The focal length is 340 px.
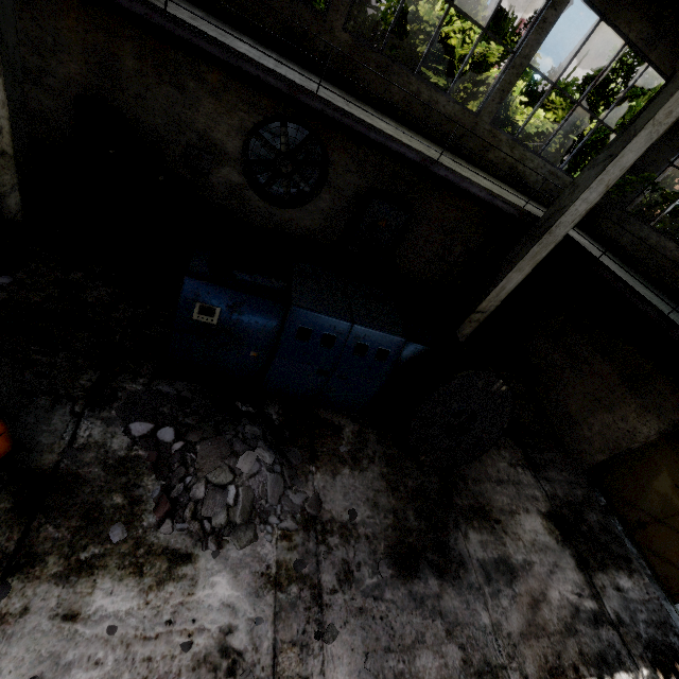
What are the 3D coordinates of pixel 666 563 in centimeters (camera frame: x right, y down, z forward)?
(687, 471, 712)

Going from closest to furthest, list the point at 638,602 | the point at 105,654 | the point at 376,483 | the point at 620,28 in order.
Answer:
1. the point at 105,654
2. the point at 376,483
3. the point at 638,602
4. the point at 620,28

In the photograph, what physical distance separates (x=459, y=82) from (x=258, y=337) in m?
12.2

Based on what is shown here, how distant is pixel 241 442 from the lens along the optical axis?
4.75m

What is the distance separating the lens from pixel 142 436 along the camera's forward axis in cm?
466

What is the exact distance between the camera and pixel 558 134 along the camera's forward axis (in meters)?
17.8

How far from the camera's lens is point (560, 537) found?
6812 mm

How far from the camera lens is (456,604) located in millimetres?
4973

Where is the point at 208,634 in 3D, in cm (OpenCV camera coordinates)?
(-139, 313, 359)

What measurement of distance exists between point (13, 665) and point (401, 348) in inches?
220

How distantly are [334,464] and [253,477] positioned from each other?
1.54 meters

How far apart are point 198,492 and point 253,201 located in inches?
297

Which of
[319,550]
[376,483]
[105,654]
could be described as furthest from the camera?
[376,483]

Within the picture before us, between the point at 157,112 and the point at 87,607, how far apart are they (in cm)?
899

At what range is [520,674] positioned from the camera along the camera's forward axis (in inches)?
185

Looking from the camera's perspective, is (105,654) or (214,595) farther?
(214,595)

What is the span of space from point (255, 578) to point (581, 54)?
106 m

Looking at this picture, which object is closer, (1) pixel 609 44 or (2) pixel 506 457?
(2) pixel 506 457

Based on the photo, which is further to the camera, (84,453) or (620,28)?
(620,28)

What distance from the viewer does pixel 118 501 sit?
4.04 meters

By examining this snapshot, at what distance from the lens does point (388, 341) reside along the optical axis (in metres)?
5.79

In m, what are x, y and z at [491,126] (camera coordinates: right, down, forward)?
(3.86, -5.39, 8.60)

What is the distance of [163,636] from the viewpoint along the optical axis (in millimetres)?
3443
